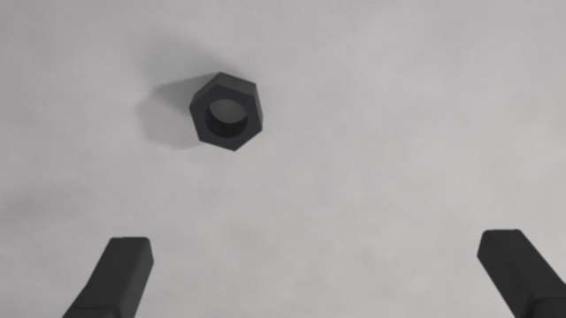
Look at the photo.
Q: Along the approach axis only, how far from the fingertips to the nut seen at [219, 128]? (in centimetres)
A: approx. 7.4 cm
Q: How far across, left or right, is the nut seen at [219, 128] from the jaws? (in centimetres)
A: left: 3.3 cm
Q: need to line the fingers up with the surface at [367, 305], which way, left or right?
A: right
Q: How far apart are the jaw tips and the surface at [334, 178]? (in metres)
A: approx. 0.089 m
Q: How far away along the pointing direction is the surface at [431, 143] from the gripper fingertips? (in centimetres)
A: approx. 8.1 cm
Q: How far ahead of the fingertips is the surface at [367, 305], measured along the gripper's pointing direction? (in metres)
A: approx. 0.087 m
